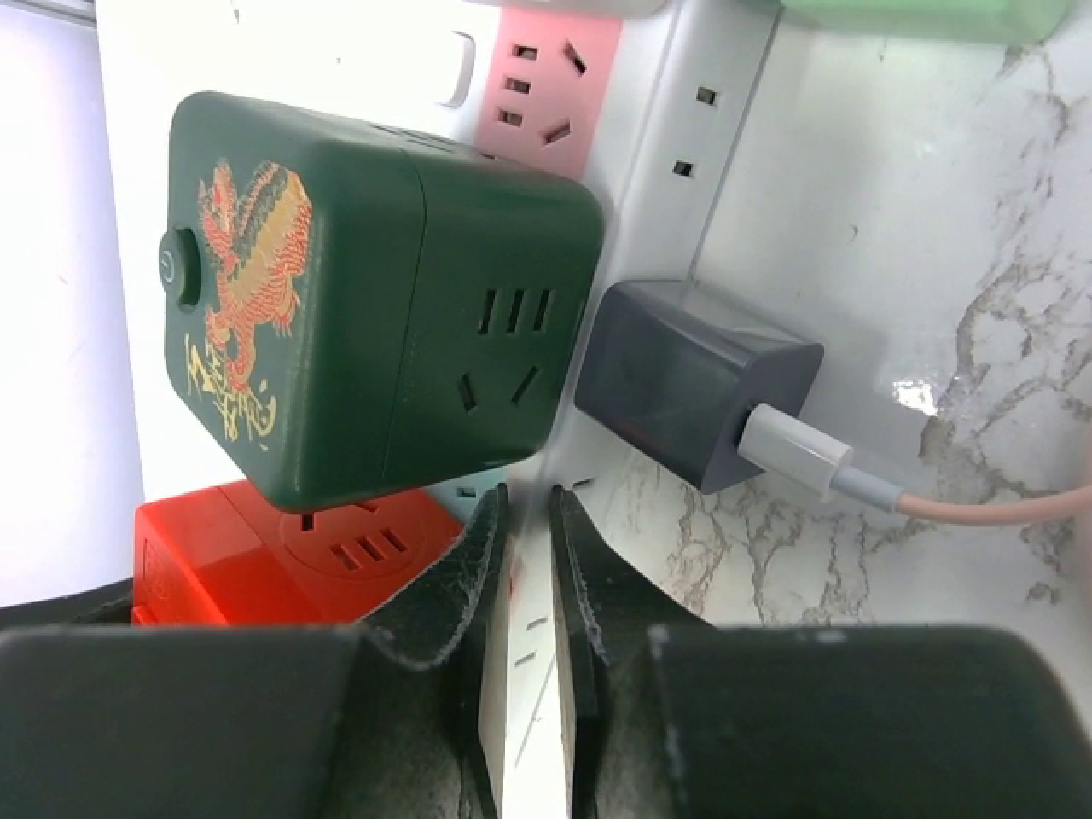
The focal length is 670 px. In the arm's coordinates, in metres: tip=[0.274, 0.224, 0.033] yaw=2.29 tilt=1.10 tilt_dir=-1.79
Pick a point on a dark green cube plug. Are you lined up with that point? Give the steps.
Dark green cube plug: pixel (367, 307)
Where the gripper would land if lowered straight down: (534, 504)
Error right in the picture ≈ 0.026 m (measured parallel to the ground, though from here the point appears left of the landing spot)
Error up in the picture ≈ 0.039 m
Picture right, in the arm's axes = (cos(yaw), sin(yaw)) = (cos(2.29), sin(2.29)) = (-0.659, 0.752)
Picture up, in the arm's axes = (-sin(yaw), cos(yaw)) = (-0.752, -0.659)
Move = error right * picture right + error up * picture up = 0.026 * (-0.659, 0.752) + 0.039 * (-0.752, -0.659) = (-0.046, -0.006) m
Target = tip + move = (0.274, 0.224) + (-0.046, -0.006) = (0.228, 0.218) m
Distance to move = sqrt((-0.046)^2 + (-0.006)^2) = 0.046 m
Lined up (within 0.02 m)? 0.046 >= 0.02, so no
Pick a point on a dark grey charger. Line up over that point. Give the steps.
Dark grey charger: pixel (683, 384)
Where the gripper would land if lowered straight down: (534, 504)
Error right in the picture ≈ 0.042 m
Error up in the picture ≈ 0.027 m
Picture right, in the arm's axes = (cos(yaw), sin(yaw)) = (cos(2.29), sin(2.29)) = (-0.659, 0.752)
Picture up, in the arm's axes = (-sin(yaw), cos(yaw)) = (-0.752, -0.659)
Move = error right * picture right + error up * picture up = 0.042 * (-0.659, 0.752) + 0.027 * (-0.752, -0.659) = (-0.048, 0.014) m
Target = tip + move = (0.274, 0.224) + (-0.048, 0.014) = (0.226, 0.238) m
Distance to move = sqrt((-0.048)^2 + 0.014^2) = 0.050 m
Lined up before moving (within 0.02 m)? 0.050 >= 0.02, so no
